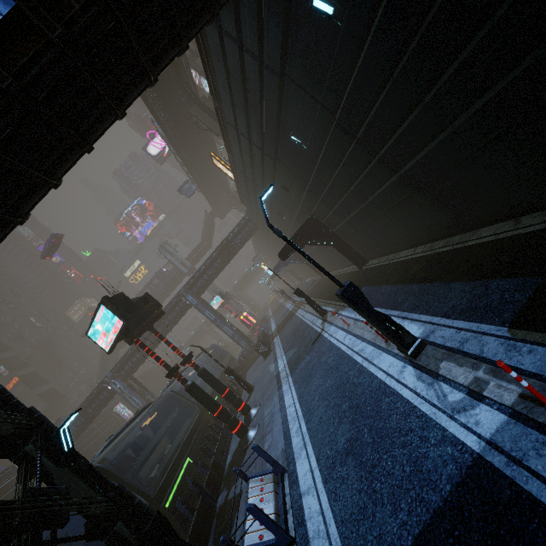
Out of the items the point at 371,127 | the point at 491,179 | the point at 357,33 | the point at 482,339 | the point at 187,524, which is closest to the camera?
the point at 482,339

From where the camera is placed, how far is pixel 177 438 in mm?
15055

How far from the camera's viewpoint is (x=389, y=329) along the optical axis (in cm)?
684

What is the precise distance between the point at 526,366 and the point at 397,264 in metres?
8.93

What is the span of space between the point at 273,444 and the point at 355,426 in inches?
187

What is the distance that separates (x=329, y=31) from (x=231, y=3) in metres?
3.49

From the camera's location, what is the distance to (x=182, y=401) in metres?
18.6

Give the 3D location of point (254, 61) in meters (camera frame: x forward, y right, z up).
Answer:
(9.60, -0.65, 7.43)

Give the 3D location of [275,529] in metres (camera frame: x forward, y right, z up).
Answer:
(5.84, 0.05, -5.49)

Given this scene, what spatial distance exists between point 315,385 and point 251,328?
105 feet

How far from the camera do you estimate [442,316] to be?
23.5ft

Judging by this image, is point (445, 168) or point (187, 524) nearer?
point (445, 168)

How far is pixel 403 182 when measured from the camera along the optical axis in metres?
9.40

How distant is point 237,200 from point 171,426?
41696 mm

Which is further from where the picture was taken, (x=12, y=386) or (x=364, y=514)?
(x=12, y=386)

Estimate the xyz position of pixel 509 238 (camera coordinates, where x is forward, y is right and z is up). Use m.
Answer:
(7.11, 6.17, 0.90)

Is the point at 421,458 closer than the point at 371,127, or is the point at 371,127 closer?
the point at 421,458

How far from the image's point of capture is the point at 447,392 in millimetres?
5332

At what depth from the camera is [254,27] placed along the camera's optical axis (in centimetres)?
831

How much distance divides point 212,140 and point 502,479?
4208 cm

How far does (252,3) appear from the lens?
25.1ft

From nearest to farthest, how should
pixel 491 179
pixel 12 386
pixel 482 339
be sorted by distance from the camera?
pixel 482 339, pixel 491 179, pixel 12 386

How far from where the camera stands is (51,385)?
65625mm
